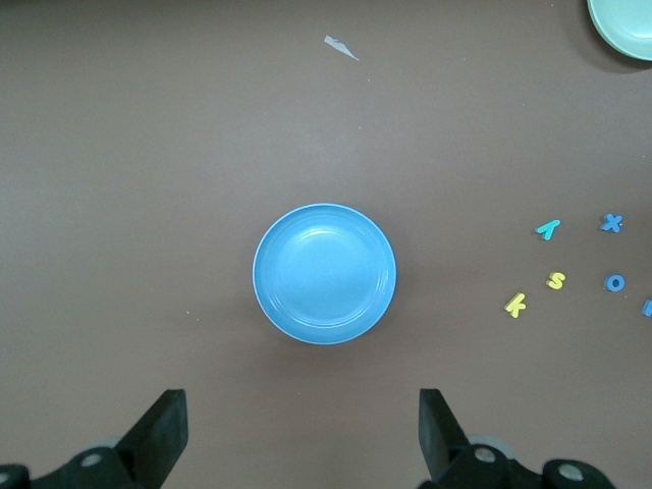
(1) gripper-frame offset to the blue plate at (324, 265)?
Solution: Looks like 3 mm to the right, 4 mm up and 397 mm forward.
